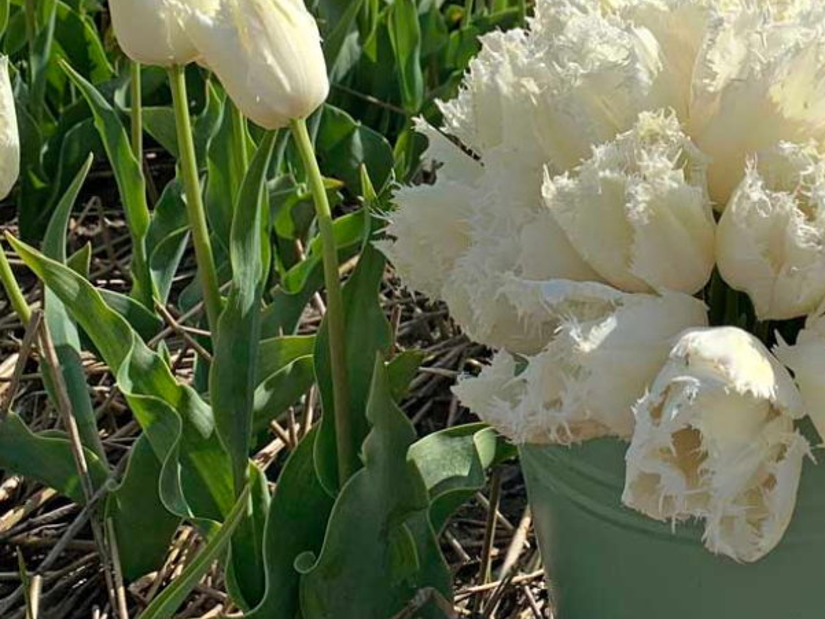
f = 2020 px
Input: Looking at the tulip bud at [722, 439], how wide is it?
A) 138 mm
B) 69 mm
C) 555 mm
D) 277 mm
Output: B
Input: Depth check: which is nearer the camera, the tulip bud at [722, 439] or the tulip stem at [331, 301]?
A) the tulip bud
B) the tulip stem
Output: A
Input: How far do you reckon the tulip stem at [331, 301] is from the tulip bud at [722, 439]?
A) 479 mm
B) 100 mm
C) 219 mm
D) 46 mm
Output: C
